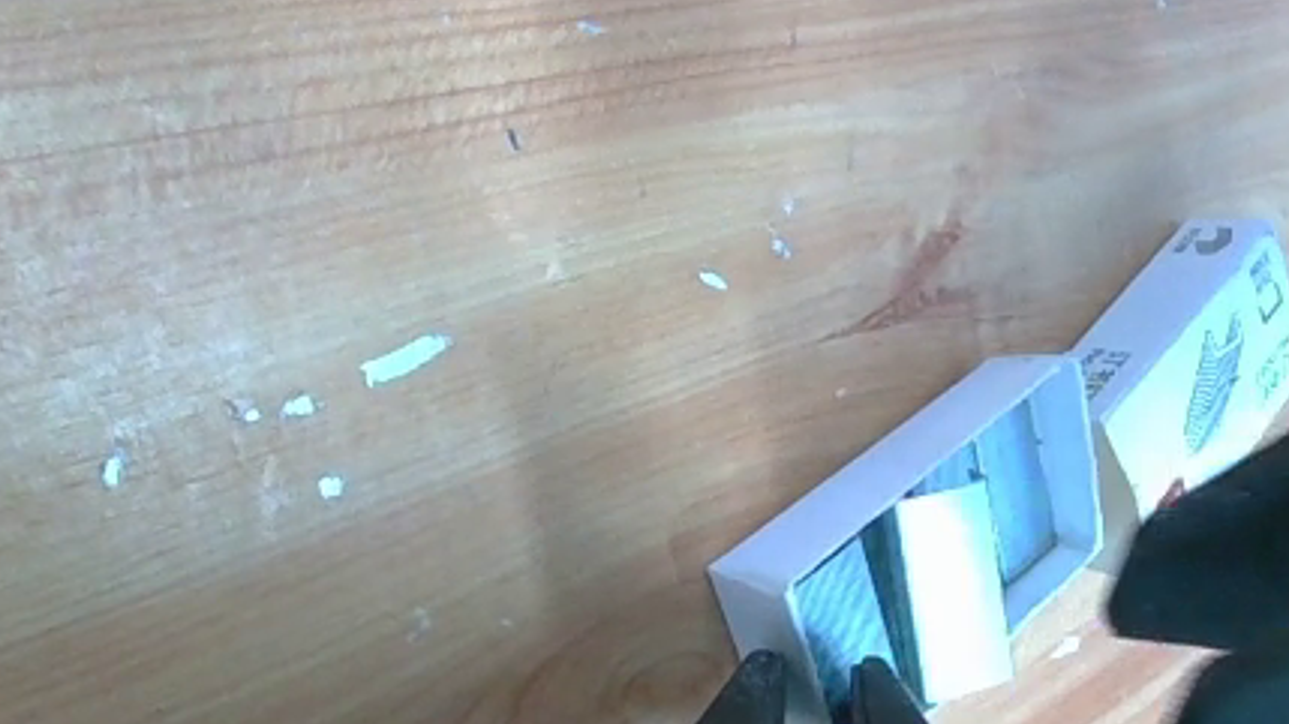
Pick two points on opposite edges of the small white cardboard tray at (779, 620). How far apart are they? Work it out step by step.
Real size ≈ 3.3 cm
Edges: (857, 460), (1012, 671)
Size in pixels = √((1012 − 857)² + (671 − 460)²) = 262 px
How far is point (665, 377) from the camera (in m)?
0.141
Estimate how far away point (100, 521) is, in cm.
10.2
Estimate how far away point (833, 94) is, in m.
0.153
